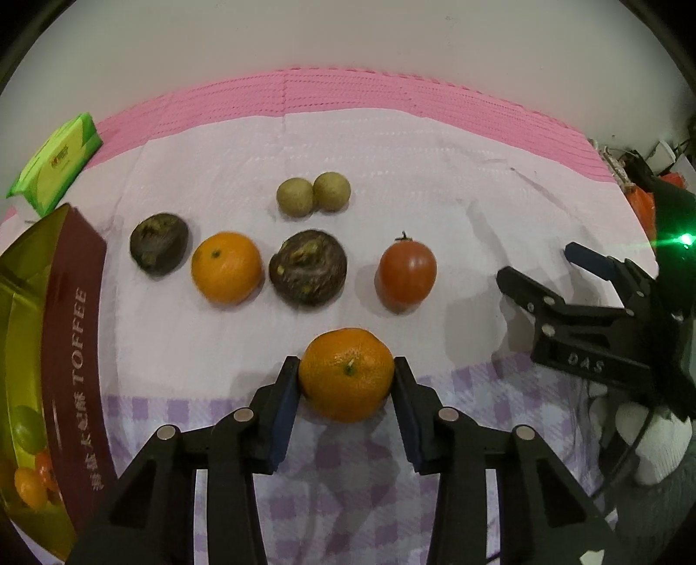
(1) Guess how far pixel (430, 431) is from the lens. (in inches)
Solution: 2.8 in.
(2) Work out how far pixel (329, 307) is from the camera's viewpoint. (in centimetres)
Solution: 14.3 cm.
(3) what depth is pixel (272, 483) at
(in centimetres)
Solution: 10.4 cm.
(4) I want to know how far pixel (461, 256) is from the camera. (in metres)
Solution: 0.166 m.
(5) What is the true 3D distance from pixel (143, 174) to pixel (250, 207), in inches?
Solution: 5.1 in.
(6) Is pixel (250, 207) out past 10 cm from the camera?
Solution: Yes.
